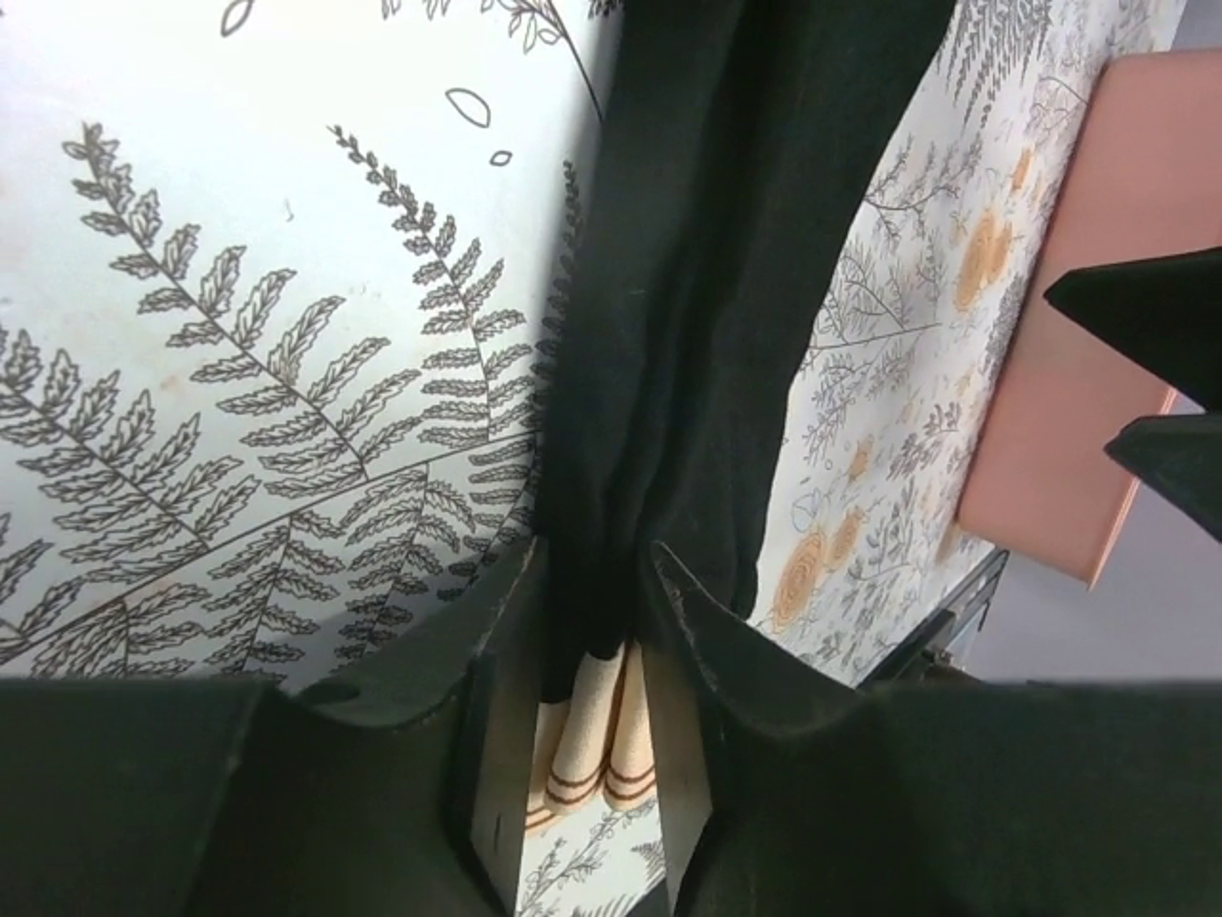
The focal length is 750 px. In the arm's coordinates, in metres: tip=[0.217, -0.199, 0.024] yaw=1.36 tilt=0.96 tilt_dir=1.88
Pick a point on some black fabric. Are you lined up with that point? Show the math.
Black fabric: pixel (753, 115)
Going straight down, the gripper lands at: (589, 556)
Offset right in the picture ≈ 0.044 m
Offset up in the picture ≈ 0.079 m
Picture right, in the arm's axes = (cos(yaw), sin(yaw)) = (cos(1.36), sin(1.36)) = (0.209, 0.978)
Picture up, in the arm's axes = (-sin(yaw), cos(yaw)) = (-0.978, 0.209)
Move = offset right · picture right + offset up · picture up = 0.044 · (0.209, 0.978) + 0.079 · (-0.978, 0.209) = (-0.068, 0.060) m
Goal = tip + move = (0.217, -0.199) + (-0.068, 0.060) = (0.149, -0.139) m
Distance to move = √((-0.068)² + 0.060²) = 0.091 m
Lined up (within 0.02 m)? 0.091 ≥ 0.02, so no
